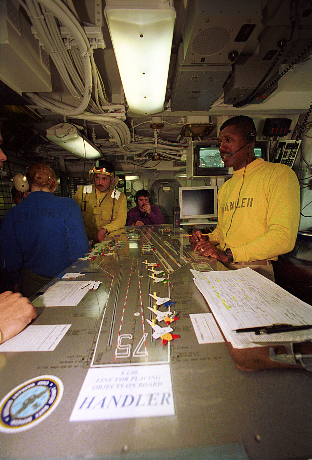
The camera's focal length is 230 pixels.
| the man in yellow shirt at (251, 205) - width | 59.0 centimetres. |
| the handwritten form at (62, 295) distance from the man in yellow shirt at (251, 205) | 102.1 centimetres. |
